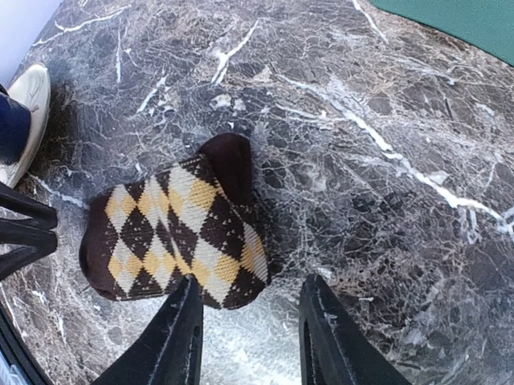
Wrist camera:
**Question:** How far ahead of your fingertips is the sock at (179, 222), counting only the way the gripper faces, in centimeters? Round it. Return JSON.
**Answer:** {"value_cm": 5}

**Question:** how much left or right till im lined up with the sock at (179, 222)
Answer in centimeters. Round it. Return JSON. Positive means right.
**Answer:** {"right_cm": -4}

